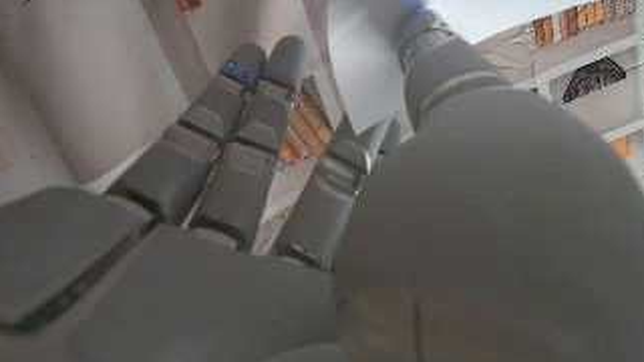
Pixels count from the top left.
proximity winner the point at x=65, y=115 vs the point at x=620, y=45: the point at x=65, y=115
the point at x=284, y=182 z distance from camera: 0.665 metres
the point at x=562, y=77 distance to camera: 0.677 metres
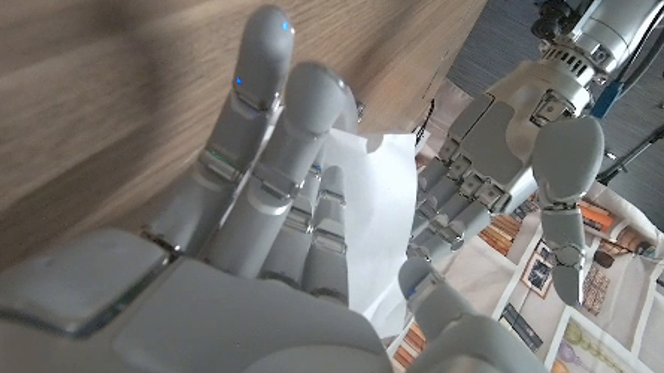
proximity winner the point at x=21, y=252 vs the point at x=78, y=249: the point at x=78, y=249
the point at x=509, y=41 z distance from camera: 1.899 metres
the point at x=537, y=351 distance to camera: 0.768 metres
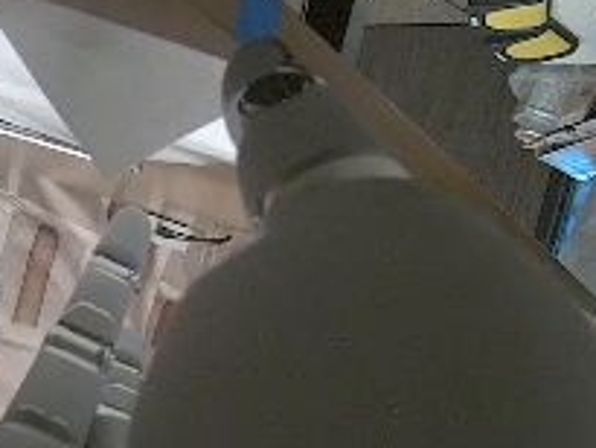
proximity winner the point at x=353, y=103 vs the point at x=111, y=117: the point at x=111, y=117
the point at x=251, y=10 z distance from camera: 0.220 metres
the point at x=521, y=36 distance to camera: 1.671 metres
